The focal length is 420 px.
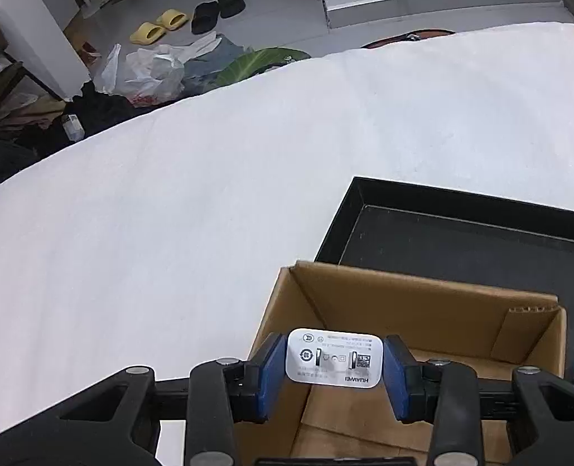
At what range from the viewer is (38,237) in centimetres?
48.2

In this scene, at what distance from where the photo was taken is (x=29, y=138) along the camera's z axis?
131.3 cm

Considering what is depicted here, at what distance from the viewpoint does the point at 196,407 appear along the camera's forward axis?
0.249 ft

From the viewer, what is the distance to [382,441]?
0.231 m

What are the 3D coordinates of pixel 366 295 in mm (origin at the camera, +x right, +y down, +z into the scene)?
(42, 33, 214)

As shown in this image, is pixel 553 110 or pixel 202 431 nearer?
pixel 202 431

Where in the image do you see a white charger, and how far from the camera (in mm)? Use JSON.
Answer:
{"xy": [335, 357], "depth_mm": 127}

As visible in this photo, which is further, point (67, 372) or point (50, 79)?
point (50, 79)

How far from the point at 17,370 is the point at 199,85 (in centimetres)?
112.6

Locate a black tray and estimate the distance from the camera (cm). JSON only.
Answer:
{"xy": [535, 232], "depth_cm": 28.1}

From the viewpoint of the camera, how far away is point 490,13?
116.8cm

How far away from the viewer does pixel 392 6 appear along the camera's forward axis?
123.6 cm

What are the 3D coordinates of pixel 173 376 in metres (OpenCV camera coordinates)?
(-0.095, 0.115, 0.316)

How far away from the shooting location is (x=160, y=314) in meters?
0.353

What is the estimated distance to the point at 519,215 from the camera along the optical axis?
0.278m

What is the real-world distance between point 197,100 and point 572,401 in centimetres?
52.0

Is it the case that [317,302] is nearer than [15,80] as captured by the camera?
Yes

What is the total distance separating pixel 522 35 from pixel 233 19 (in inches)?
55.69

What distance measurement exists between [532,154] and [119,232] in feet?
1.377
